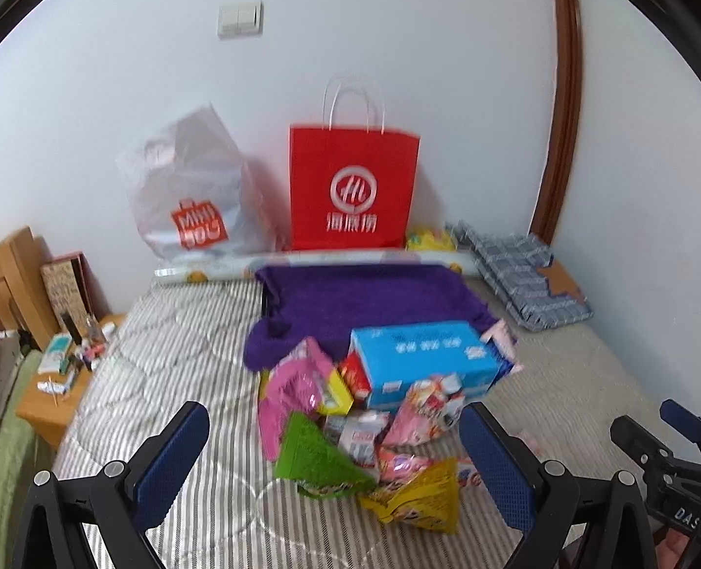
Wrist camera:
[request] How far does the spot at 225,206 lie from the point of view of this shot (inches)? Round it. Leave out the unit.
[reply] 18
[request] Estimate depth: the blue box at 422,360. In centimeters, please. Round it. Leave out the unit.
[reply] 29
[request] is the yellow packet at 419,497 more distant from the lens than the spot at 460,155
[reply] No.
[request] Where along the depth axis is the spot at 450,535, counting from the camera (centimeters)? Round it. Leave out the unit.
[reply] 18
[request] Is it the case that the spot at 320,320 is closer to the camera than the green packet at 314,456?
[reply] No.
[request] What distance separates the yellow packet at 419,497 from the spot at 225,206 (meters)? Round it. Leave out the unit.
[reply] 0.49
